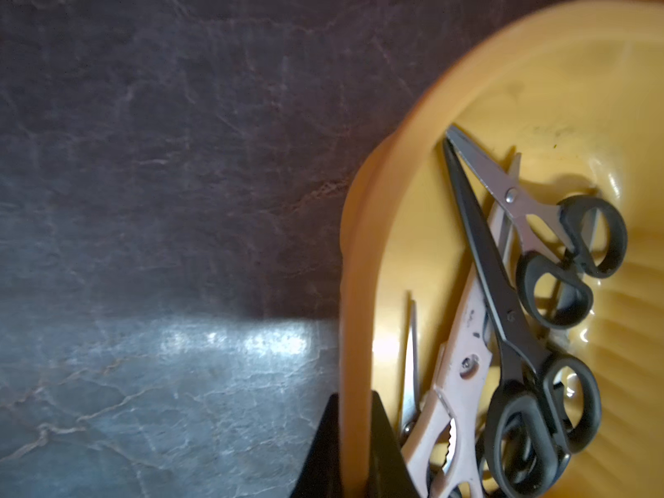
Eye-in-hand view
Where is the scissors @ (562, 216) left-right relative to the gripper fingers, and how far (centimeters)? Number only. Positive means right. +9.1
Give the up/down error between the gripper's forward axis and the scissors @ (562, 216), measured in the wrist camera view. Give it in centimeters. Number only. Use signs: + is down. -4.4
Along the approach axis only, how far from the fingertips to the scissors @ (562, 216) (centimeters)? Number only. 5.1
